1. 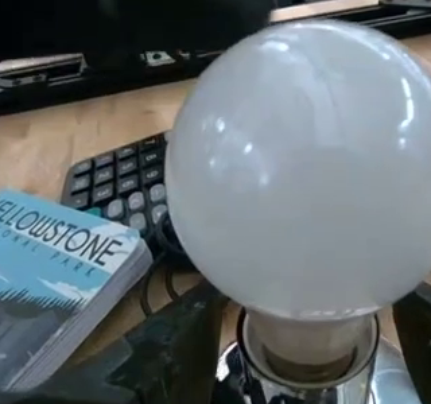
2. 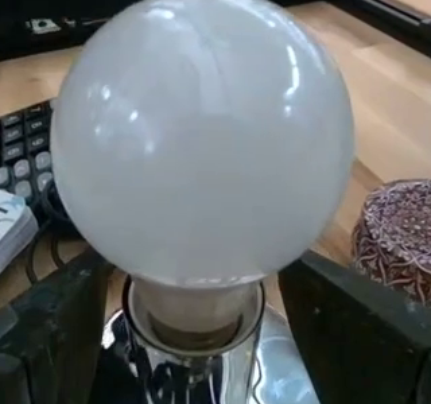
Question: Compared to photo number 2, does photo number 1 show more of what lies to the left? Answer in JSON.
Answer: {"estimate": "yes"}

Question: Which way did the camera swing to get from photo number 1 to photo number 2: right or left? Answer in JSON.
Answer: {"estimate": "right"}

